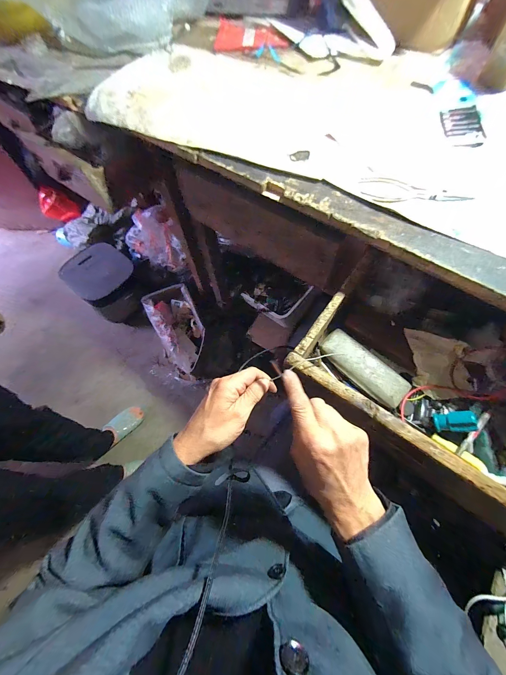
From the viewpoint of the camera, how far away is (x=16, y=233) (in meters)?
1.460

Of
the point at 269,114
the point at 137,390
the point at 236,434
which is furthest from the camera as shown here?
the point at 137,390

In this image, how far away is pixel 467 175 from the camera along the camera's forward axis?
1.242 ft

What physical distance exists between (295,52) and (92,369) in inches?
50.86

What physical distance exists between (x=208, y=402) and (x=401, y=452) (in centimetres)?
57.2

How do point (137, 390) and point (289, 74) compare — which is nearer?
point (289, 74)

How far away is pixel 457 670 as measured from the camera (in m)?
0.226

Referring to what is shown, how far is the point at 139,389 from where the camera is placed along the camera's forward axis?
3.808ft

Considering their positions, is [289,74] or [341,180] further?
[289,74]

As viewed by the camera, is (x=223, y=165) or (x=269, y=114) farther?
(x=269, y=114)

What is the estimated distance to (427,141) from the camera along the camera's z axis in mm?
410

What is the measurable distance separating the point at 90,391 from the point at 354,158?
50.72 inches

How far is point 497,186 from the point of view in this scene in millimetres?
368

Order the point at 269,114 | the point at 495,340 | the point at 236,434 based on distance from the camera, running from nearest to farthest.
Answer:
the point at 236,434
the point at 495,340
the point at 269,114

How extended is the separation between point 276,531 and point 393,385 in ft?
1.010

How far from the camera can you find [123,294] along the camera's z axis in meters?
1.143

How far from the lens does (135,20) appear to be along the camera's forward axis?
0.592m

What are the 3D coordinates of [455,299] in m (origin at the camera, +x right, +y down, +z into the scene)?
(0.327, -0.062, 0.417)

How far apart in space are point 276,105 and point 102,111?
0.342 metres

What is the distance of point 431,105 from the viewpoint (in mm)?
441

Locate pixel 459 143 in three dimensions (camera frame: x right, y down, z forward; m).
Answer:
(0.323, -0.303, 0.403)

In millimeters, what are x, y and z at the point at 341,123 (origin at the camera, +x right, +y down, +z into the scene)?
(152, -367, 443)

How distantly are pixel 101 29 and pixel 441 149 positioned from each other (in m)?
0.815
